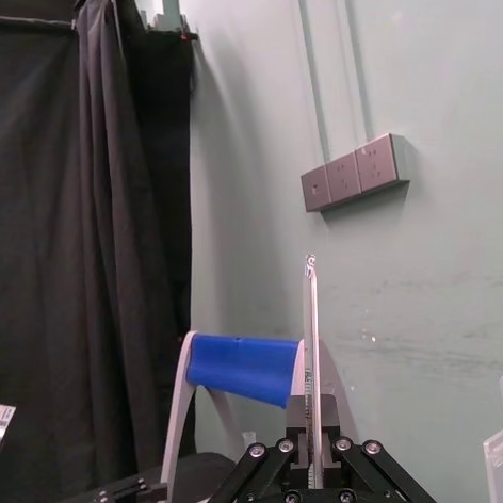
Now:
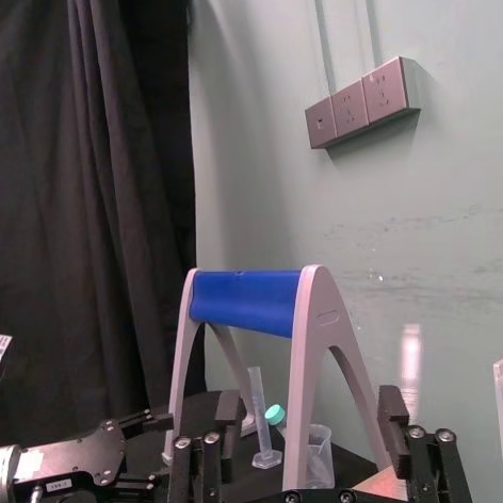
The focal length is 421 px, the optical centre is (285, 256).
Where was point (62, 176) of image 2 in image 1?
[62, 230]
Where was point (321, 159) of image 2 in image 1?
[316, 221]
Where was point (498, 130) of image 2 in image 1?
[481, 204]
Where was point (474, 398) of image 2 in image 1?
[468, 463]
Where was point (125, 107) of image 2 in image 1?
[128, 168]
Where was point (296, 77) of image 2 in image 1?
[293, 144]
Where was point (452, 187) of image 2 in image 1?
[440, 254]
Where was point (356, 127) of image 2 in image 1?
[349, 194]
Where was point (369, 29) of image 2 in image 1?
[361, 106]
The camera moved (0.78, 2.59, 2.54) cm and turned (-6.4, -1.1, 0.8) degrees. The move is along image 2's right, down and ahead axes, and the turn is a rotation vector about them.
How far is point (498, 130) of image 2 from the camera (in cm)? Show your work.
Match in image 1: (481, 204)
Lens distortion: small
Without the rotation = (481, 204) rotated by (6.4, 1.1, -0.8) degrees = (494, 152)
Parallax in y = 152 − 130 = 22 px
Pixels from centre = 152 − 256 = -104 px
Depth = (focal length × move down − pixels from centre × move ahead) ÷ parallax = (421 × 2.59 − (-104) × 2.54) ÷ 22 = (1090.39 − (-264.16)) ÷ 22 = 1354.55 ÷ 22 = 61.6 cm
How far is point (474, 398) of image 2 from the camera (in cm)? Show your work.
Match in image 1: (468, 463)
Lens distortion: small
Without the rotation = (468, 463) rotated by (6.4, 1.1, -0.8) degrees = (471, 406)
Parallax in y = 406 − 398 = 8 px, too small to triangulate
Depth by eye ≈ 70.8 cm
